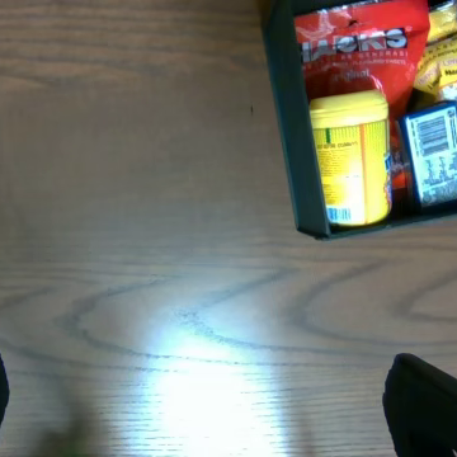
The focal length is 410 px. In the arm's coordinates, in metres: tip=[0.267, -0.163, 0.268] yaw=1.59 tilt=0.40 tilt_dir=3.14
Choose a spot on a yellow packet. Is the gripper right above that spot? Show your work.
Yellow packet: pixel (450, 62)
Spot straight below the gripper: (188, 247)
Error right in the image ~ 0.193 m
Error up in the image ~ 0.146 m
Image right, in the arm's axes = (cos(yaw), sin(yaw)) = (cos(1.59), sin(1.59)) = (-0.019, 1.000)
Image up, in the arm's axes = (-sin(yaw), cos(yaw)) = (-1.000, -0.019)
Move = error right * image right + error up * image up = 0.193 * (-0.019, 1.000) + 0.146 * (-1.000, -0.019) = (-0.150, 0.190) m
Goal = tip + move = (0.267, -0.163) + (-0.150, 0.190) = (0.117, 0.027) m
Length of the move = sqrt((-0.150)**2 + 0.190**2) = 0.242 m
Lined up (within 0.02 m)? 0.242 >= 0.02, so no
